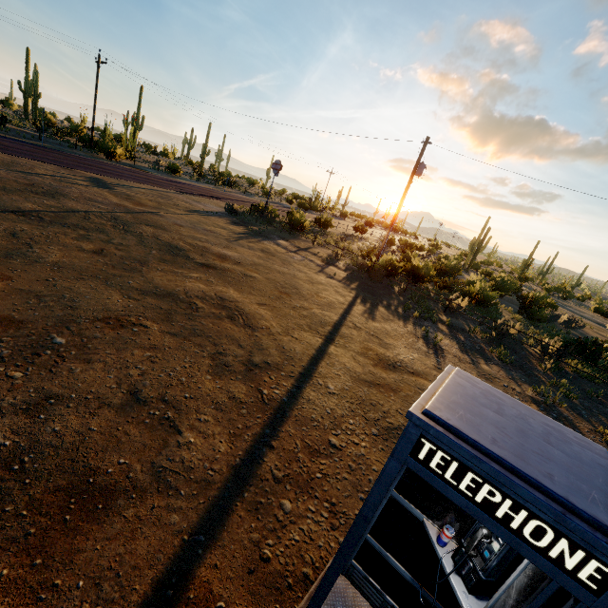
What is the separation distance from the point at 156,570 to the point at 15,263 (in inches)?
296

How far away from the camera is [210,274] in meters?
10.2

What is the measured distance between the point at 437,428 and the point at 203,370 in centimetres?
488

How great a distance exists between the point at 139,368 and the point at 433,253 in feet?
182

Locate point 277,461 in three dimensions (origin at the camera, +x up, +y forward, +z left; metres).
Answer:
(-2.24, 4.32, 0.37)

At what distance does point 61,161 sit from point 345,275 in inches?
756

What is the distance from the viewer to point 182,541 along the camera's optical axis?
3.10 metres

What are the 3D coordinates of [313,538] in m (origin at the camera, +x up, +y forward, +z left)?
(-2.71, 3.52, -0.12)

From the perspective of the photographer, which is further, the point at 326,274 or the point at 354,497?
the point at 326,274

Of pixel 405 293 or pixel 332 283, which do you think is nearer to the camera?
pixel 332 283

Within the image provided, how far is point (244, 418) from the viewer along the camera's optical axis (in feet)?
16.1

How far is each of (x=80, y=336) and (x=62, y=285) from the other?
2139mm

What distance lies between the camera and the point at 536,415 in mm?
1967

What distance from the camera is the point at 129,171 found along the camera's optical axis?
2550cm

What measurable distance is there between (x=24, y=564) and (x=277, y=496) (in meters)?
2.42

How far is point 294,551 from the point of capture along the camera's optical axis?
131 inches

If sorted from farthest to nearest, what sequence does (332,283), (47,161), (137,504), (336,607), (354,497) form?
(47,161), (332,283), (354,497), (137,504), (336,607)

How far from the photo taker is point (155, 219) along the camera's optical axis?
13.8 metres

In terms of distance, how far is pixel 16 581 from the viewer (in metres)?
2.47

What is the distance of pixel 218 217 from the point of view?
19812 millimetres

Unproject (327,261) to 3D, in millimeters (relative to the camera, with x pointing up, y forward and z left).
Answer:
(2568, 18469, -1414)

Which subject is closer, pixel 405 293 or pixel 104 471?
pixel 104 471

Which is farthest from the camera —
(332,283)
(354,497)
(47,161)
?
(47,161)
